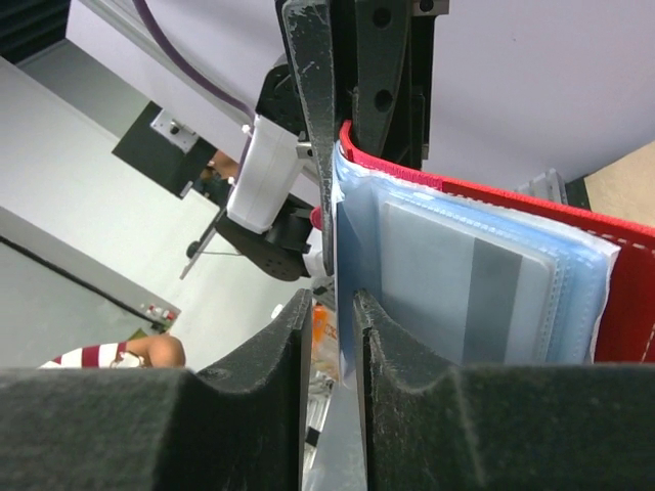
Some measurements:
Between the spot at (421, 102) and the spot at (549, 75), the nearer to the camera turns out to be the spot at (421, 102).
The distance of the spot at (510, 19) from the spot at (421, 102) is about 42.8 cm.
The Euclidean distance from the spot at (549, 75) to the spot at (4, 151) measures 300.2 cm.
